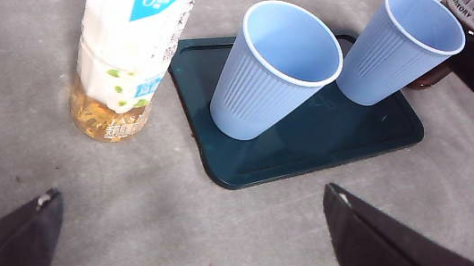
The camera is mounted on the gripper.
the tray at x=304, y=145 L/R of the fingertips:
right
finger alignment to the jasmine bottle at x=139, y=20:
3.1 cm to the left; 3.5 cm up
distance from camera to the tray at x=304, y=145:
39.0 cm
the jasmine bottle at x=139, y=20 approach depth from the gripper tips:
11.7 cm
